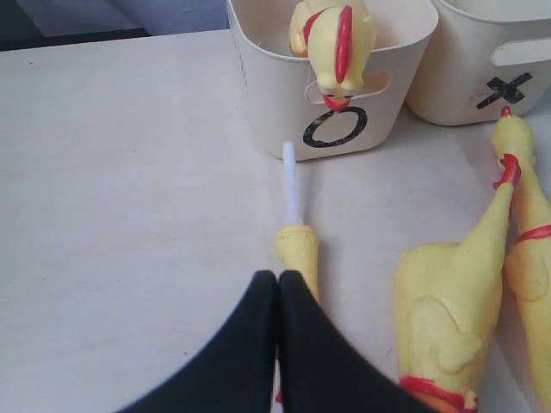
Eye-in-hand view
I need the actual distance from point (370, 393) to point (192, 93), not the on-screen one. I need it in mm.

Looks like 500 millimeters.

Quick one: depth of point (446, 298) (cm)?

29.0 centimeters from the camera.

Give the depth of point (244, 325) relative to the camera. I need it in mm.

Roughly 86 millimeters from the viewpoint.

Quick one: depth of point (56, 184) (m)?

Close to 0.441 meters.

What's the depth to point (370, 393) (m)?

Somewhere near 0.063 meters.

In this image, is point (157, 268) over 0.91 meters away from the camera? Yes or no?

no

